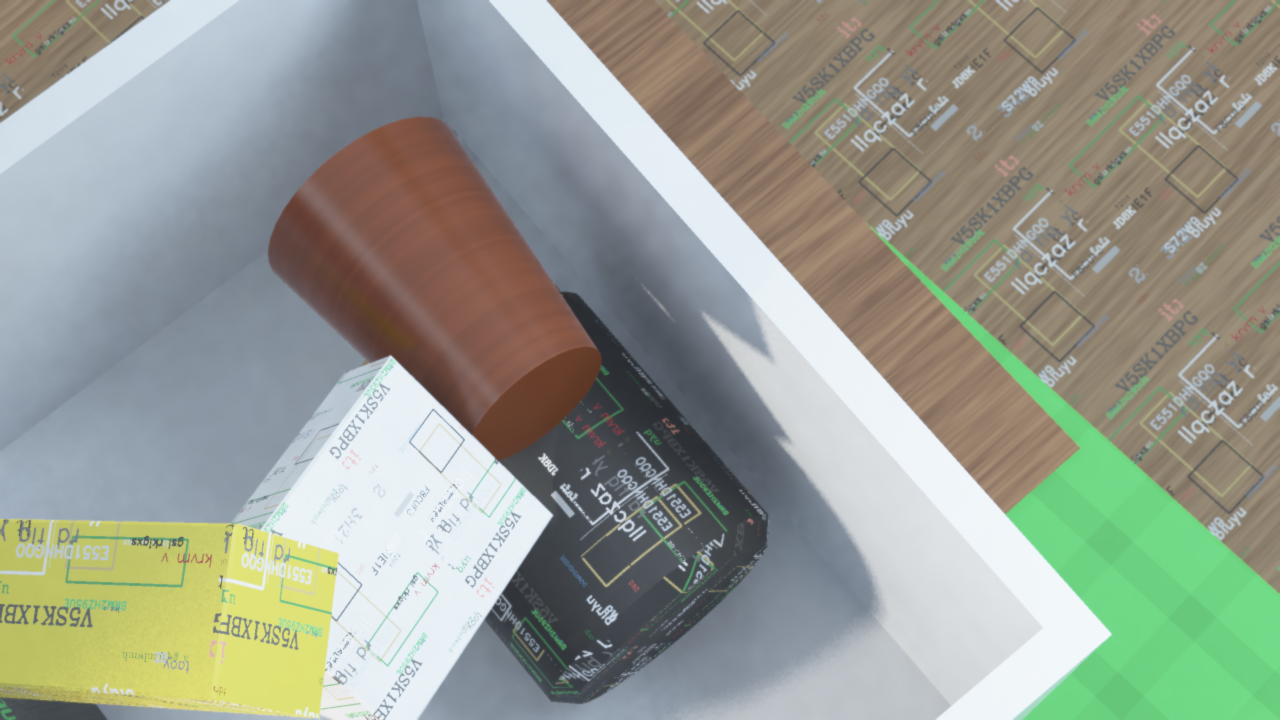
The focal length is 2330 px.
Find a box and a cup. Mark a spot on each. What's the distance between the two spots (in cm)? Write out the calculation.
Box: at (397, 536), depth ≈ 62.7 cm
Cup: at (436, 282), depth ≈ 65.0 cm
Gap across the image ≈ 7.0 cm
Depth gap = 65.0 - 62.7 = 2.3 cm
Straight-line distance = √(gap across the image² + depth gap²) = √(7.0² + 2.3²) = 7.4 cm
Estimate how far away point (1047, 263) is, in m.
1.711
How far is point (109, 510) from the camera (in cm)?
78.2
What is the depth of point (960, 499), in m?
0.610
